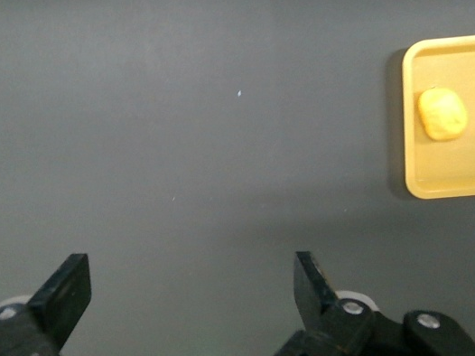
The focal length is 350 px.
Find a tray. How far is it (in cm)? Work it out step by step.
Location: (461, 166)
Edges: (451, 38), (451, 196)
Size in the image = 196 - 38 = 158 px
Actual size ≈ 26.1 cm
Depth = focal length × actual size / size in the image = 350 × 26.1 / 158 = 57.8 cm
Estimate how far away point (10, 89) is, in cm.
61.4
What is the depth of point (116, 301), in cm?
65.7
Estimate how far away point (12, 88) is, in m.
0.61
